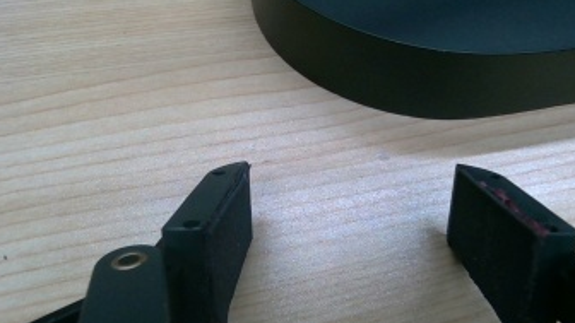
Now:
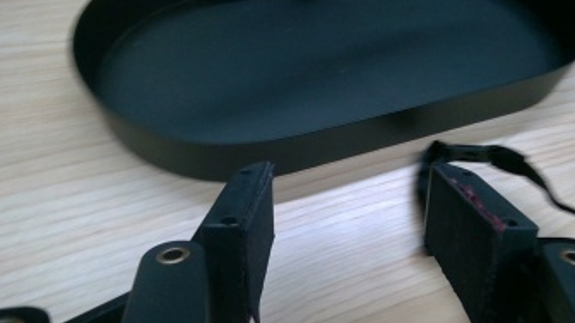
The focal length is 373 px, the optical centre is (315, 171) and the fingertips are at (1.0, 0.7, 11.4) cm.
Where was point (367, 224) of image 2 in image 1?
out of view
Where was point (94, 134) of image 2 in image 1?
[254, 45]
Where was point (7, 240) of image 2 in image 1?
[160, 159]
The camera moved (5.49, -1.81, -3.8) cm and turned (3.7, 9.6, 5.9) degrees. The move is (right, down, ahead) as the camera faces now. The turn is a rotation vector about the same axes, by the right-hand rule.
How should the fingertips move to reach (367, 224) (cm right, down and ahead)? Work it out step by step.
In image 1: out of view, so can't triangulate
Depth by eye ≈ 16.6 cm
Right of the camera = (x − centre x) × depth / focal length = (367 − 315) × 16.6 / 373 = 2.3 cm
Down from the camera = (y − centre y) × depth / focal length = (224 − 171) × 16.6 / 373 = 2.4 cm
From the fingertips = (right, down, depth) − fingertips = (2.3, 2.4, 16.6) − (1.0, 0.7, 11.4) = (1.3, 1.7, 5.2) cm
Between the fingers? no
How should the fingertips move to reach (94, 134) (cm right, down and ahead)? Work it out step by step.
In image 1: (254, 45)
Lens distortion: small
Corrected for the turn = (254, 45) rotated by (-3.7, -9.6, -5.9) degrees = (177, 77)
Disparity in x = 177 − 94 = 83 px
Pixels from centre = 177 − 315 = -138 px
Depth = (focal length × move right − pixels from centre × move ahead) / disparity = (373 × 5.49 − (-138) × (-3.8)) / 83 = (2047.77 − 524.4) / 83 = 1523.37 / 83 = 18.4 cm
Right of the camera = (x − centre x) × depth / focal length = (94 − 315) × 18.4 / 373 = -10.9 cm
Down from the camera = (y − centre y) × depth / focal length = (134 − 171) × 18.4 / 373 = -1.8 cm
From the fingertips = (right, down, depth) − fingertips = (-10.9, -1.8, 18.4) − (1.0, 0.7, 11.4) = (-11.9, -2.5, 7.0) cm
Between the fingers? no
